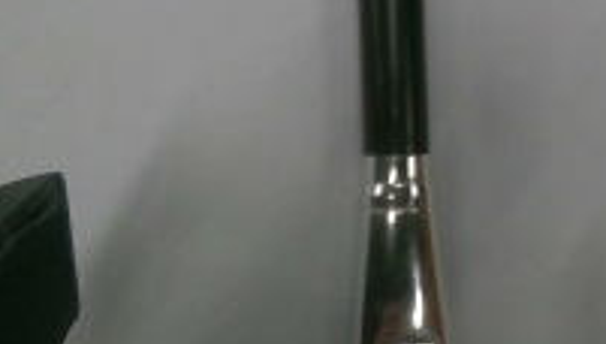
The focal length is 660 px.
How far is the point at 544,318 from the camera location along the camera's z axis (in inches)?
5.07

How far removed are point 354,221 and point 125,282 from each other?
4.5 cm

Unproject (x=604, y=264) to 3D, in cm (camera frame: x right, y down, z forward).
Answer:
(5.9, 1.8, 12.9)

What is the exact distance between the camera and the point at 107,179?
12.4 centimetres

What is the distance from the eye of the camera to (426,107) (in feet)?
0.394

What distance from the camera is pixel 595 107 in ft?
0.418

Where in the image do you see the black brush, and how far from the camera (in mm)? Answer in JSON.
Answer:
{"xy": [399, 170], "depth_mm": 117}

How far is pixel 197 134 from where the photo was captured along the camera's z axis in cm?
12.4

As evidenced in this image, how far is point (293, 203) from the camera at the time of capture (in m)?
0.125

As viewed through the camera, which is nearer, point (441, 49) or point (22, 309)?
point (22, 309)

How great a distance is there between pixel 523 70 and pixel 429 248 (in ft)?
0.130

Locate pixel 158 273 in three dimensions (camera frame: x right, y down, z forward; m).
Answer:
(-0.028, 0.019, 0.125)

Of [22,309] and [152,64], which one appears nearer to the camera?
[22,309]

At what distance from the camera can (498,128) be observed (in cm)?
12.7

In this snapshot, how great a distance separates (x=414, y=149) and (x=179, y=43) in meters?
0.048

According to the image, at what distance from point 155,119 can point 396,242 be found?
0.165ft

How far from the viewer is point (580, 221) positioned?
5.05 inches
